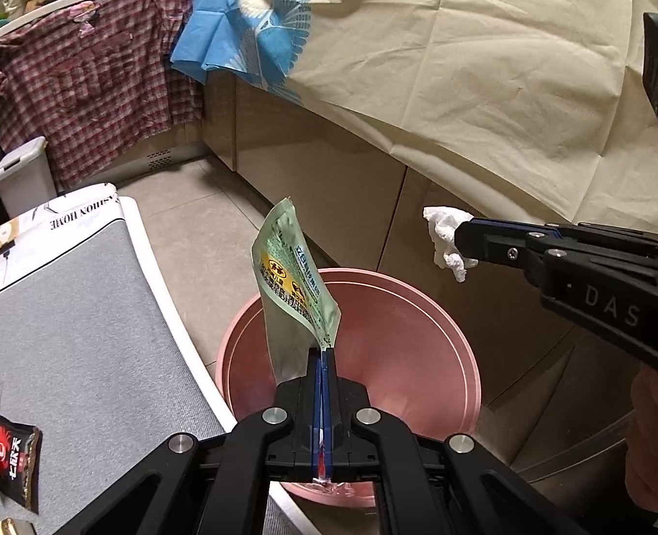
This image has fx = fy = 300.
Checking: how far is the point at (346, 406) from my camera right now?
Roughly 8.6cm from the viewpoint.

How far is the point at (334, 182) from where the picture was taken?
Around 52.8cm.

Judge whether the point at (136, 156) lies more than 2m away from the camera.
no

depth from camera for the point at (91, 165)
It's roughly 78.4cm from the lens.

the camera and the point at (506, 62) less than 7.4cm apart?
no

